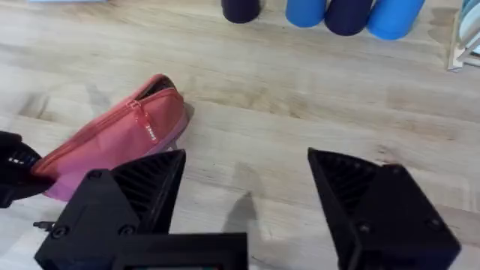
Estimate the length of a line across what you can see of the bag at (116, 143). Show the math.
Actual size: about 22.8 cm
Endpoints: (45, 195), (182, 96)
Size in the image = sqrt((182 - 45)^2 + (195 - 96)^2) = 169 px
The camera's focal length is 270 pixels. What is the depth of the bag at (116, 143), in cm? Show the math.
Distance = focal length * actual size / size in the image = 270 * 22.8 / 169 = 36.4 cm
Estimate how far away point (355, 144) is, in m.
0.421
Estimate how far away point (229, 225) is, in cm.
39.2
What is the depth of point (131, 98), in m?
0.377
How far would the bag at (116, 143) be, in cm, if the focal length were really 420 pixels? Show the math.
Distance = focal length * actual size / size in the image = 420 * 22.8 / 169 = 56.7 cm
